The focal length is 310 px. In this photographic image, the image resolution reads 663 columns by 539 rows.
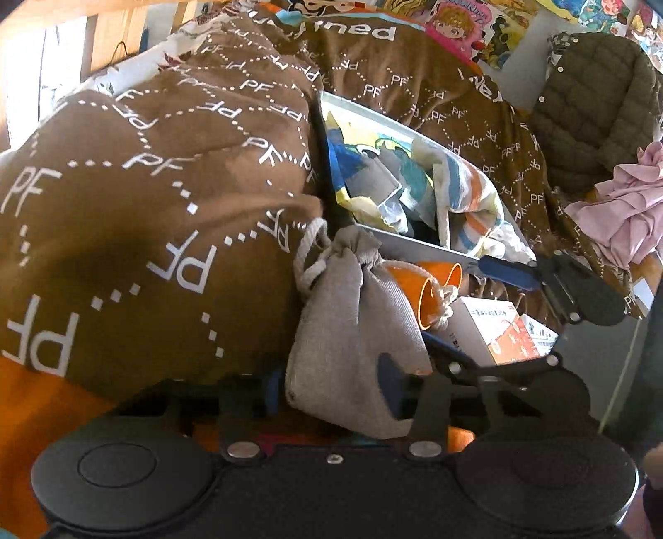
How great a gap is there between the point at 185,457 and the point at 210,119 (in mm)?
207

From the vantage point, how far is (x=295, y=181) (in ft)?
0.689

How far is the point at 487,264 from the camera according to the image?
0.233 metres

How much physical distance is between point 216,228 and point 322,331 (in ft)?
0.226

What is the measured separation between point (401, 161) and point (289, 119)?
123mm

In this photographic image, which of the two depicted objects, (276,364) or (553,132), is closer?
(276,364)

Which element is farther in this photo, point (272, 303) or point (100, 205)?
point (272, 303)

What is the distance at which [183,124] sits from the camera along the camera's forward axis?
0.167m

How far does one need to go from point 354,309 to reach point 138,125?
178 mm

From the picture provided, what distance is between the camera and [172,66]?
0.883 feet

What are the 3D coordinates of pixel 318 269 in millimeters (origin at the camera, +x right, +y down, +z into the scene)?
(-9, -9, 170)

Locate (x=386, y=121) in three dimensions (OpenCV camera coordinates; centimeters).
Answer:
(7.4, -24.0, 40.2)

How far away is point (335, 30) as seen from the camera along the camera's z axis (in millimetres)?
465

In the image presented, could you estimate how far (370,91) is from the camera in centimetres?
44.4

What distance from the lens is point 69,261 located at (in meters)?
0.078

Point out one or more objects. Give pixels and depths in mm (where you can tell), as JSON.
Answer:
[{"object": "grey box", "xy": [431, 249], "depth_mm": 271}, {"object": "olive puffer jacket", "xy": [597, 104]}, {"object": "brown PF-patterned blanket", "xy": [145, 187], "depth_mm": 110}, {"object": "grey drawstring pouch", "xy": [356, 324], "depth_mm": 152}]

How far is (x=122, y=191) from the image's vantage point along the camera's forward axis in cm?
10.2

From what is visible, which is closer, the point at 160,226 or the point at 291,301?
the point at 160,226
